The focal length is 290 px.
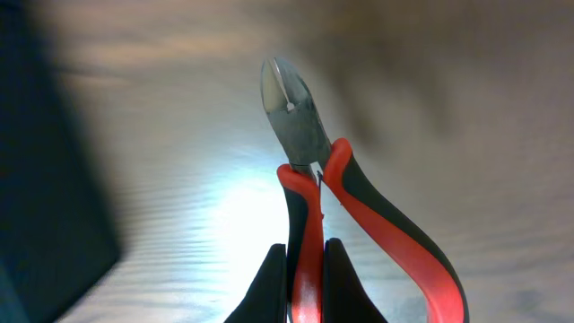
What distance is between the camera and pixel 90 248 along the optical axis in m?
0.192

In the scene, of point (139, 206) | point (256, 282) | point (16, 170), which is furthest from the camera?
point (139, 206)

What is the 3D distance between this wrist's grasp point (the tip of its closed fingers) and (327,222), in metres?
0.110

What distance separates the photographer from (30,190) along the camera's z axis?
161mm

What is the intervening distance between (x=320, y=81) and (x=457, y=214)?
0.406ft

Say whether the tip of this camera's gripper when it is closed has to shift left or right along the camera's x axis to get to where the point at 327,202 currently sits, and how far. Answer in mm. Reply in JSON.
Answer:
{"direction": "right", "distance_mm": 29}

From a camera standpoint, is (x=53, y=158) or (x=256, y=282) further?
(x=53, y=158)

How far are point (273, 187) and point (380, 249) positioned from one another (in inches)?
3.37

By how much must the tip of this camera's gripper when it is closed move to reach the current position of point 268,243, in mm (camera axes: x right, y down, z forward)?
(-11, 25, 115)

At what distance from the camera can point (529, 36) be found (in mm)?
158

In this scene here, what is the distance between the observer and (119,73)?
191 millimetres

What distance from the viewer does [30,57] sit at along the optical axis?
17.3 cm

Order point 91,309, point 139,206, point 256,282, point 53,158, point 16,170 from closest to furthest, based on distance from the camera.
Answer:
1. point 256,282
2. point 16,170
3. point 53,158
4. point 139,206
5. point 91,309

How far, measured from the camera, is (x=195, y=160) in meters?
0.200

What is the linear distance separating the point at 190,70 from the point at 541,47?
8.00 inches

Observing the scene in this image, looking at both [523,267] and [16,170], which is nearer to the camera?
[16,170]

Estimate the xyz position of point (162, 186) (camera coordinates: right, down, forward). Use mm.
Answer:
(-87, 19, 208)

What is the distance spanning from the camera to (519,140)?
17.2cm

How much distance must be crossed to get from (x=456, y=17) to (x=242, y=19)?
0.398 feet

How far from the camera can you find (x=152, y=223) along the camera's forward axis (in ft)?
0.713

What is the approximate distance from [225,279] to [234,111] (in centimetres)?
12.7

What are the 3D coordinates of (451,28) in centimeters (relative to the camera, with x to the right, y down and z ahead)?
(9.4, -7.4, 16.2)

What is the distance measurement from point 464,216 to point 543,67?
9.7 centimetres

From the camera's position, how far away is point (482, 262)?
0.194 meters

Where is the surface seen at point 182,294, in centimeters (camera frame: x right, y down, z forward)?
(-8.1, 10.7, 23.0)

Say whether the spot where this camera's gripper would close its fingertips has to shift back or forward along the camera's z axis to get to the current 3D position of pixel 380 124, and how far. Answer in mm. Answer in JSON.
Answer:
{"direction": "forward", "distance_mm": 85}

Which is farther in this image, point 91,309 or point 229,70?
point 91,309
